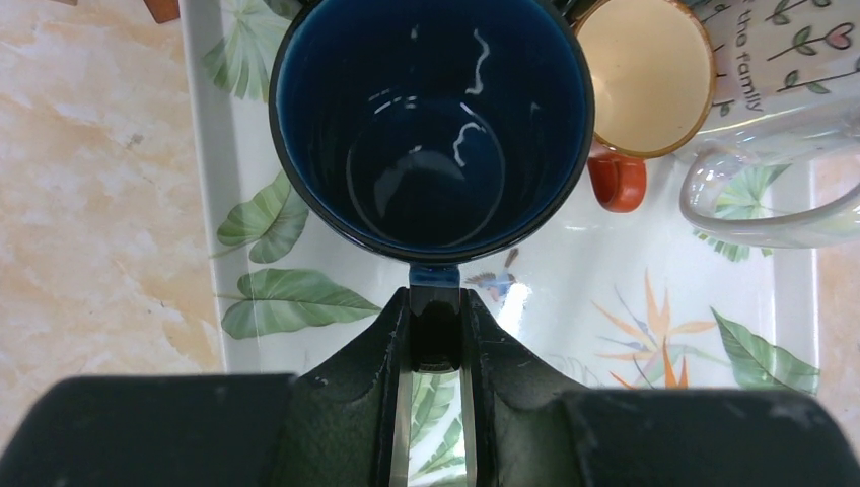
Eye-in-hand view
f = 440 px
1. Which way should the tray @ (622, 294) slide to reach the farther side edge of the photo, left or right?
left
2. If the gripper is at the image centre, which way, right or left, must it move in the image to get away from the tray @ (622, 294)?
left
